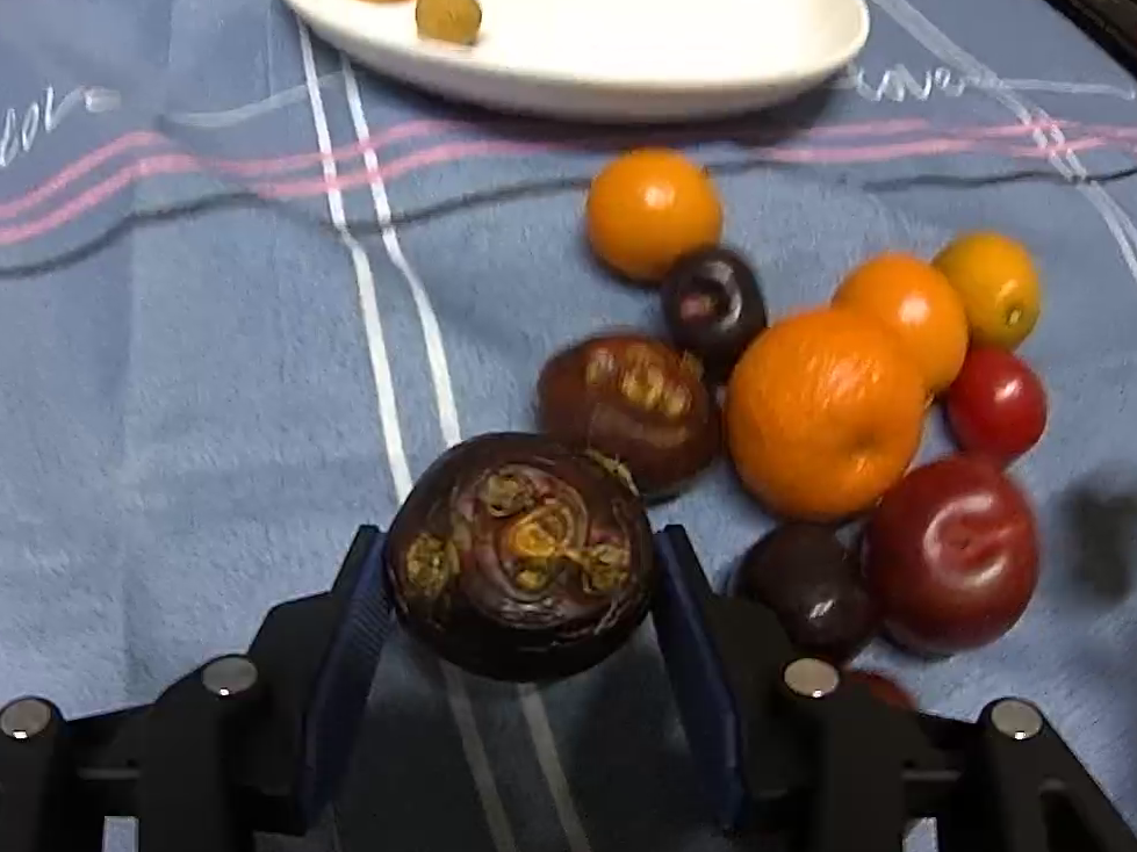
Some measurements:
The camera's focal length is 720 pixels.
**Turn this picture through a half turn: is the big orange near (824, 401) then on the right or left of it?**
left

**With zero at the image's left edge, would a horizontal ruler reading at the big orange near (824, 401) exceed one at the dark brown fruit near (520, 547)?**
yes

